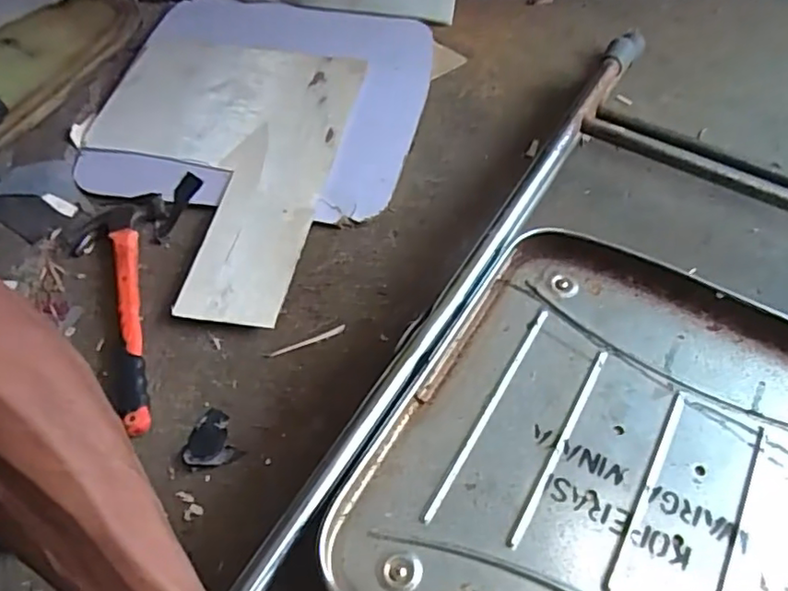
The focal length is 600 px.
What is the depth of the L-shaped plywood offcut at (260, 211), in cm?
69.0
